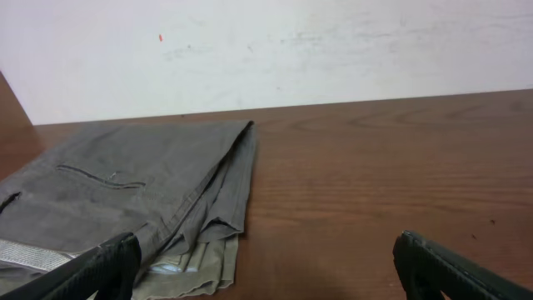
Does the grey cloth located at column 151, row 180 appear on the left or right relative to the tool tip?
left

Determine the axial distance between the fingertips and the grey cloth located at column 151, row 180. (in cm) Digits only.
19.4

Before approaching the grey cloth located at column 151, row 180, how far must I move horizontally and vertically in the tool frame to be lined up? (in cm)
13.6 left; 9.7 down

